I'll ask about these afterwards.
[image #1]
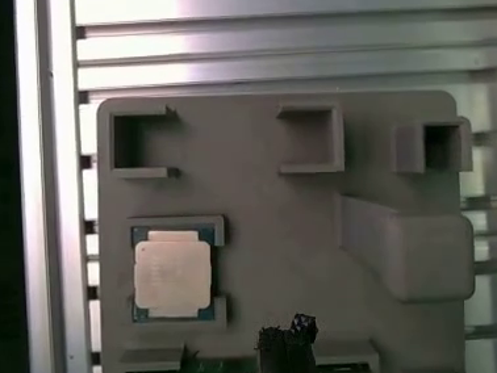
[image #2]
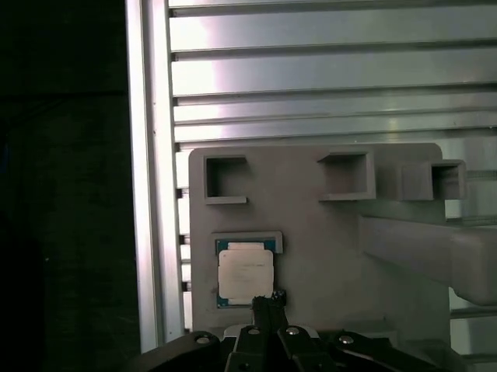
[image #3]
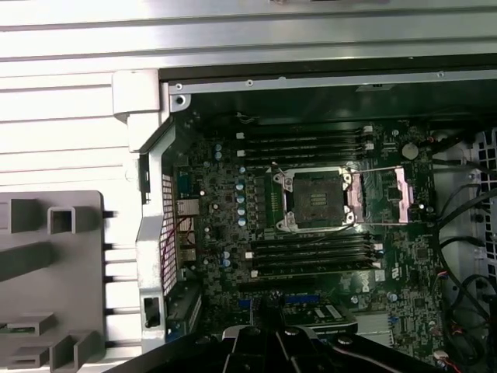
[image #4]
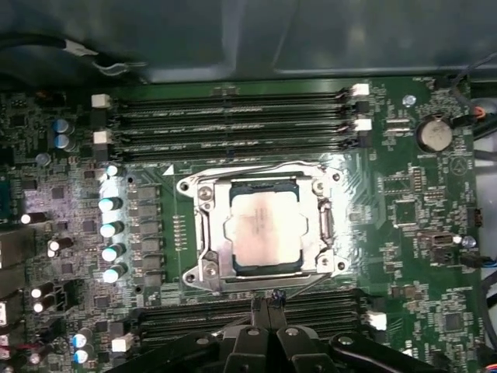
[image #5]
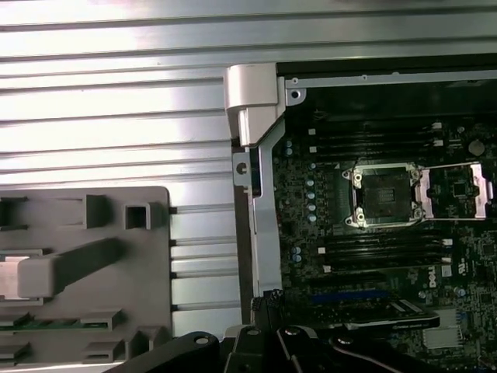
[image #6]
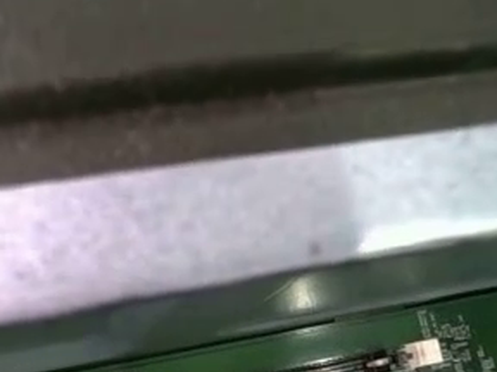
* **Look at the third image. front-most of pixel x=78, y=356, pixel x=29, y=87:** pixel x=78, y=356
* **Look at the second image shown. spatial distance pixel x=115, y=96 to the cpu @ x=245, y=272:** 41.8 inches
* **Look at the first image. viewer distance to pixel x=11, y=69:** 44.9 inches
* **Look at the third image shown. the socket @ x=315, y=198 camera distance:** 14.3 inches
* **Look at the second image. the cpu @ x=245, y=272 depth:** 9.5 inches
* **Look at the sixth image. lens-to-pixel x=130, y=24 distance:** 1.4 inches
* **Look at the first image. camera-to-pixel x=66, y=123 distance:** 12.5 inches
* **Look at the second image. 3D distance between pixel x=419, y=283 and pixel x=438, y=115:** 5.8 inches
